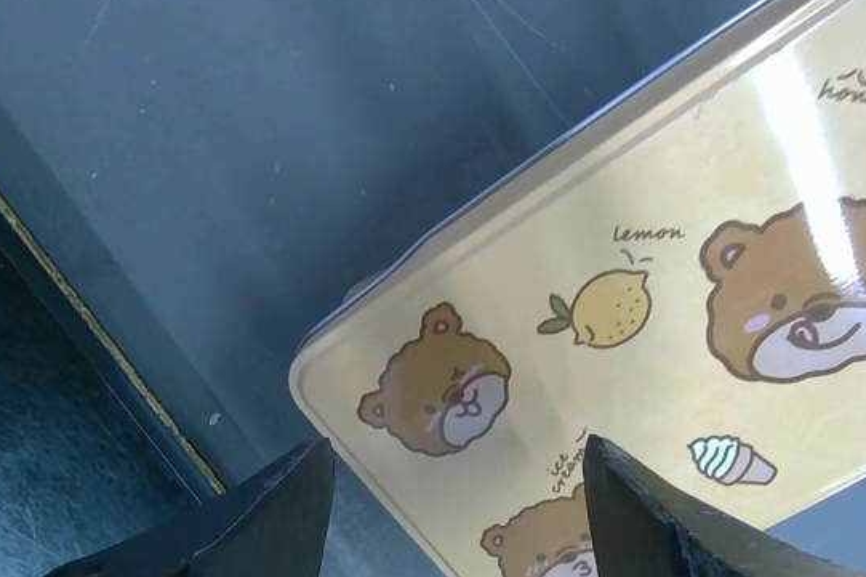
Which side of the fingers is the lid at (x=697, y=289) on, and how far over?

right by 5.6 cm

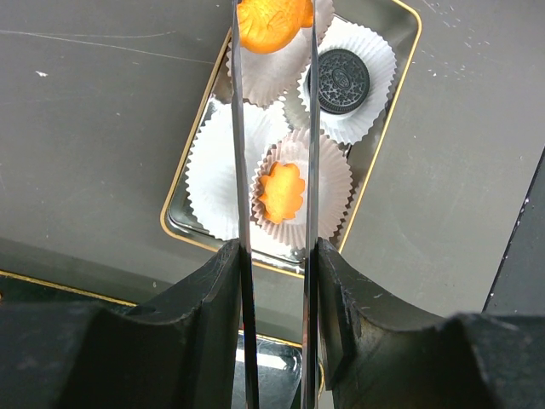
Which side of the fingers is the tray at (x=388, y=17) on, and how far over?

right by 7.4 cm

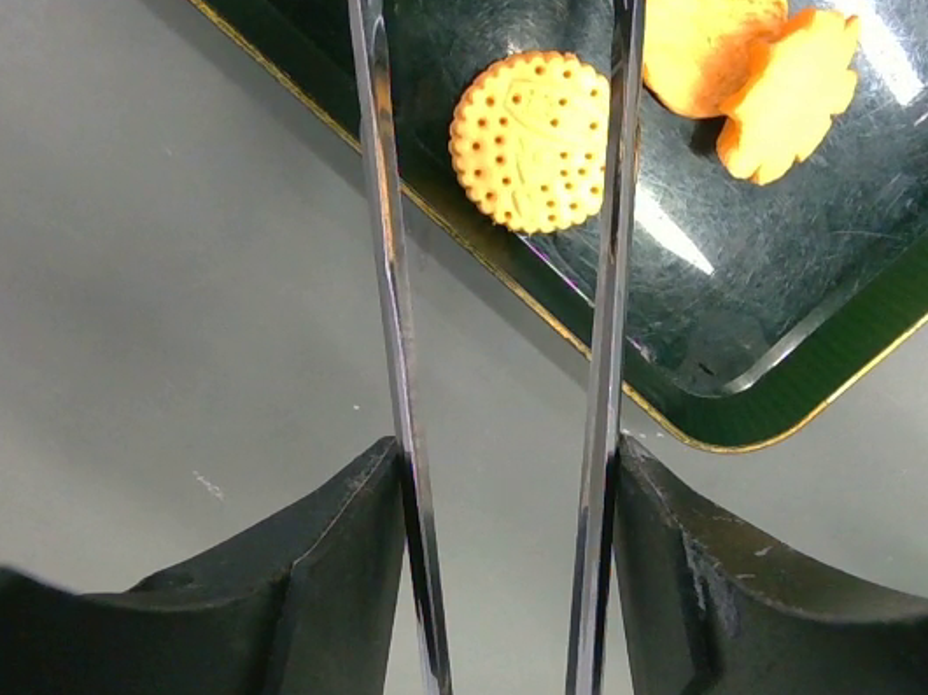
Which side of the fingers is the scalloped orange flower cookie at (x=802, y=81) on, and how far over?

right by 7.4 cm

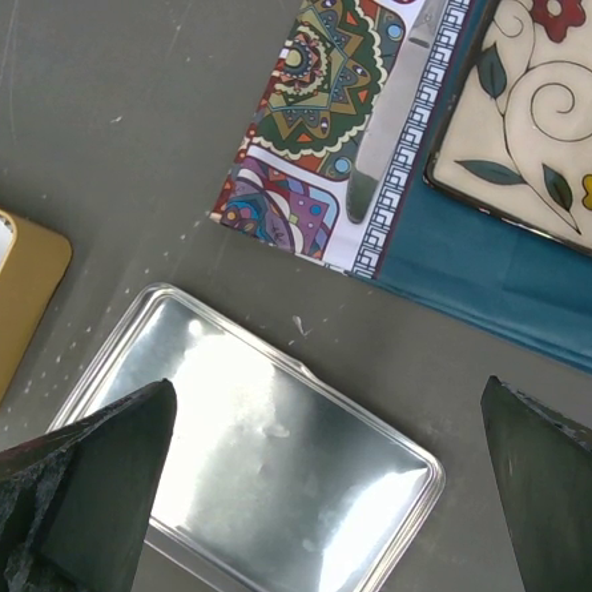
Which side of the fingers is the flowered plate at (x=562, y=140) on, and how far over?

right by 12.7 cm

